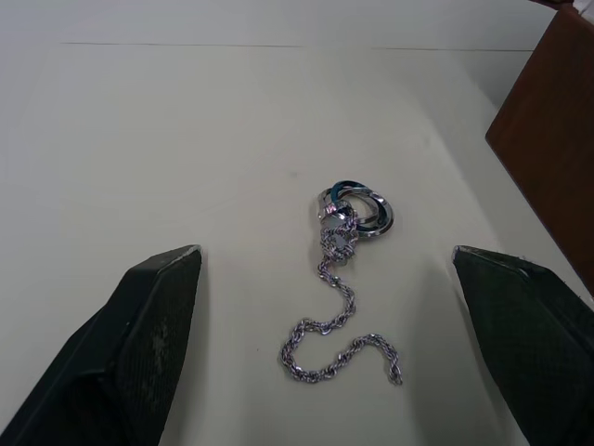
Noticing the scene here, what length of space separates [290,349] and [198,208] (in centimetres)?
5.5

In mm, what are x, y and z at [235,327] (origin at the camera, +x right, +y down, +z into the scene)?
(-16, 28, 96)

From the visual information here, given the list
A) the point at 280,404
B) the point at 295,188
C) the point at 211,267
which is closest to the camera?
the point at 280,404

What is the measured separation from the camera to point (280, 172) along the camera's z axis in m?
0.13

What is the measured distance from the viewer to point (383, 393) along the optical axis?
8.7 cm

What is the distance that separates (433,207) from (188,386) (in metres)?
0.10

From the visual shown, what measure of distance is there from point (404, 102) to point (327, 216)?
0.09 m

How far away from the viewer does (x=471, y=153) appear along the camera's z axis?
14.8 centimetres

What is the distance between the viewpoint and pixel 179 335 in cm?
8.5

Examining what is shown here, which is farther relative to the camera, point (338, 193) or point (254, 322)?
point (338, 193)

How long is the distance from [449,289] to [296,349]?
0.158 feet

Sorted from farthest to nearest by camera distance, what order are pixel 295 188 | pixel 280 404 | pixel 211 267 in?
pixel 295 188, pixel 211 267, pixel 280 404

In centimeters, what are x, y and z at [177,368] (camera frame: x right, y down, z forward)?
(-2.7, 3.4, 8.3)

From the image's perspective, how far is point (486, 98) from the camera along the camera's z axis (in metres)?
0.17

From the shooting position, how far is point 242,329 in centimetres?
9.5

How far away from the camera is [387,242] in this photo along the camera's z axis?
116 millimetres

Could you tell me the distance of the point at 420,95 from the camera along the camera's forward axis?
0.17m

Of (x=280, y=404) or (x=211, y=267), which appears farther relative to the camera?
(x=211, y=267)

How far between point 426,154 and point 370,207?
0.04 metres

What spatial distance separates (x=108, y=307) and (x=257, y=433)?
0.04 m

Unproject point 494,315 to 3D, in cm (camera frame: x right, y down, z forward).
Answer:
(4.3, 2.1, 7.9)

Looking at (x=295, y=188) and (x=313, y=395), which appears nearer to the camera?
(x=313, y=395)

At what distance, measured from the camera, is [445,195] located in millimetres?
132
